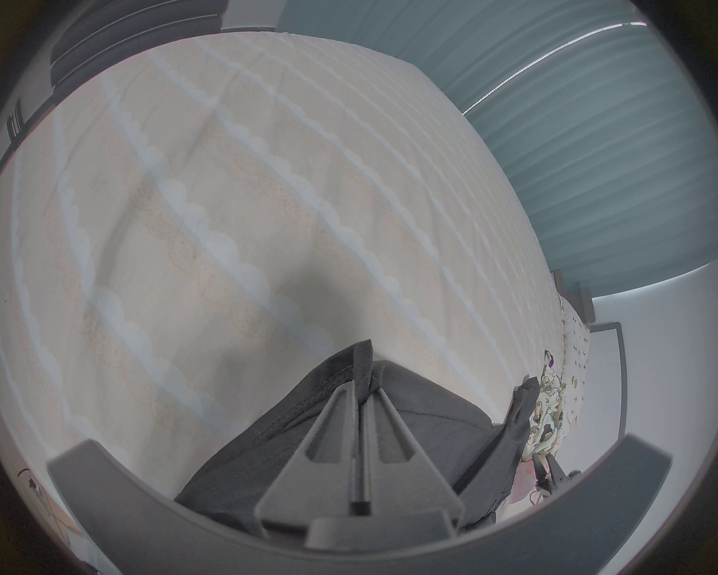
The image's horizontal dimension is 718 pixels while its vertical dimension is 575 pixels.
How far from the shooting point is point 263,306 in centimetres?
11.6

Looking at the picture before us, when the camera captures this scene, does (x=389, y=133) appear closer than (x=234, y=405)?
No

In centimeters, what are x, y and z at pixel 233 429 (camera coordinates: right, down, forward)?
(-7.5, 8.5, 8.8)

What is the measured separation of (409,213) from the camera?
0.211m

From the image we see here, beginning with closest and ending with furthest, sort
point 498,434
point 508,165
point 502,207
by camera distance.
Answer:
point 498,434 < point 502,207 < point 508,165

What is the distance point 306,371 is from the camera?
0.120m

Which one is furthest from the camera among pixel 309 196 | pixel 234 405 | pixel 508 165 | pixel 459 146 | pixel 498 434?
pixel 508 165

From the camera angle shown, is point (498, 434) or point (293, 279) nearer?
point (293, 279)

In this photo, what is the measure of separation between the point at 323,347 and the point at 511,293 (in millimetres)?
411

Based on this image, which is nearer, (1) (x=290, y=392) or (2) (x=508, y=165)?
(1) (x=290, y=392)

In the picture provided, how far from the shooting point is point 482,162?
1.654 feet

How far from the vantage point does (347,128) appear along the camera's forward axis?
0.194m

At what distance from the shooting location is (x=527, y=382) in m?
0.306

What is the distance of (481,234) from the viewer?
31.5 centimetres

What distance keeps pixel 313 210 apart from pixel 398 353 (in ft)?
0.458

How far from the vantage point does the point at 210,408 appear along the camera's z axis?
3.37 inches

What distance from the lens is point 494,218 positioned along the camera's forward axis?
391mm

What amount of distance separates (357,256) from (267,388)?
0.118 m

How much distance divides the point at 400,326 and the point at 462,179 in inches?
13.83

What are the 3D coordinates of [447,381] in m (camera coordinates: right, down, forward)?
(0.098, 0.102, 0.190)

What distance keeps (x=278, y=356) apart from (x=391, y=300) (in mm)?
103

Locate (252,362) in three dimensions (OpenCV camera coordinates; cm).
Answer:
(-6.5, 4.5, 10.5)

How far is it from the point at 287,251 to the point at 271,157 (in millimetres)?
87
